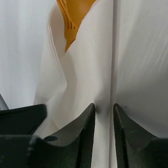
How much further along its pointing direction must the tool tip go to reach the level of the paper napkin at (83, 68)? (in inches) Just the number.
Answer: 1.2
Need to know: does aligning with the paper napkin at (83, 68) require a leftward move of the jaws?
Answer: Yes
